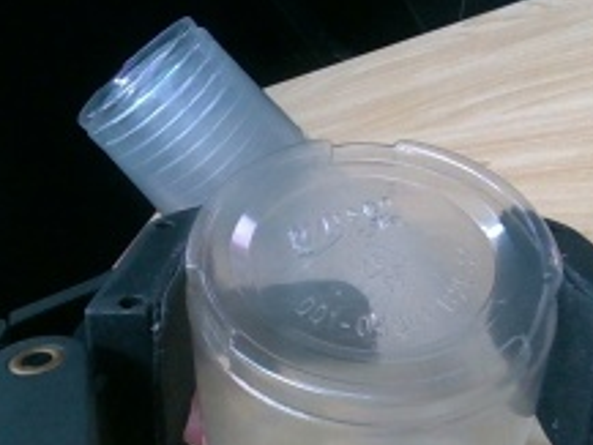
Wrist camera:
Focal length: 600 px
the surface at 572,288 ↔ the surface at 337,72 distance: 566 mm
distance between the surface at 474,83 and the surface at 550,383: 378 mm
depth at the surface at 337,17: 1748 mm
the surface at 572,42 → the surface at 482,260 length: 363 mm
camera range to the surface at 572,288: 79 mm
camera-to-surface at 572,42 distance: 389 mm
